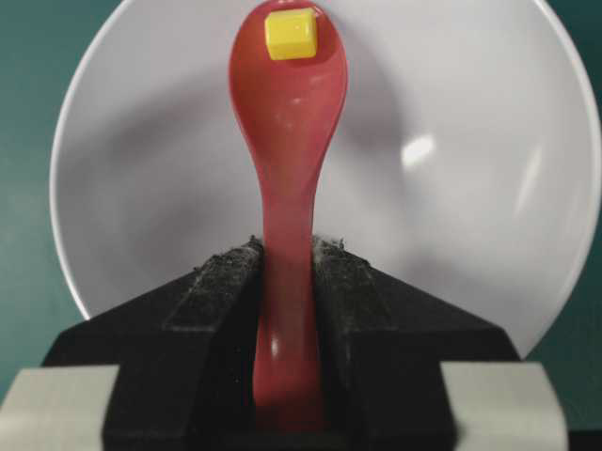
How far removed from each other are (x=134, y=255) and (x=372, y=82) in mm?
95

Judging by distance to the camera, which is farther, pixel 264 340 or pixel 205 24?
pixel 205 24

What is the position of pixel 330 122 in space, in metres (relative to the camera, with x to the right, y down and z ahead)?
(0.010, -0.032, 0.175)

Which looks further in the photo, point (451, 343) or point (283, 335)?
point (283, 335)

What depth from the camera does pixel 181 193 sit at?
21.0 cm

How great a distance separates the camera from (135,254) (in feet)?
0.649

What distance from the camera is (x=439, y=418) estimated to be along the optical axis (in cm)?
7.4

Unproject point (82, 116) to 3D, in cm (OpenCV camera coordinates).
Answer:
(-6.3, -3.5, 18.0)

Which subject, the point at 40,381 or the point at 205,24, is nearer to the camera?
the point at 40,381

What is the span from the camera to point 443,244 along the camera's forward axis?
7.60 inches

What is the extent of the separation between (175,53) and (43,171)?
88mm

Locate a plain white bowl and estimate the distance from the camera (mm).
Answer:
(451,169), 191 mm

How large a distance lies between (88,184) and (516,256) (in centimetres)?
12.6

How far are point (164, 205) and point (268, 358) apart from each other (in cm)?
7.8

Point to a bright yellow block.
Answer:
(289, 34)

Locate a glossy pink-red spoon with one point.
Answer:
(285, 169)

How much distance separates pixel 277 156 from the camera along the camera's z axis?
0.563 ft

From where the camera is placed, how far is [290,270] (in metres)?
0.159

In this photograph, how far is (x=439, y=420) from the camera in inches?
2.91

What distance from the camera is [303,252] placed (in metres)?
0.161
